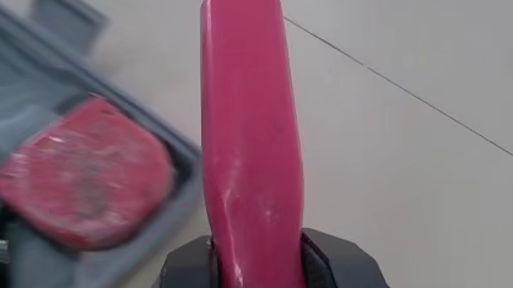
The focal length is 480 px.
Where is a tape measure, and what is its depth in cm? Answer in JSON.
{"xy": [82, 174], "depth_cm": 17.3}
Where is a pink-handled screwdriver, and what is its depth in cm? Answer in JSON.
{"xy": [249, 157], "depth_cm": 9.7}
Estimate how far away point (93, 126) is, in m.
0.19
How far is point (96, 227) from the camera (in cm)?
16.1
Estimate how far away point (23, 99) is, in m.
0.20
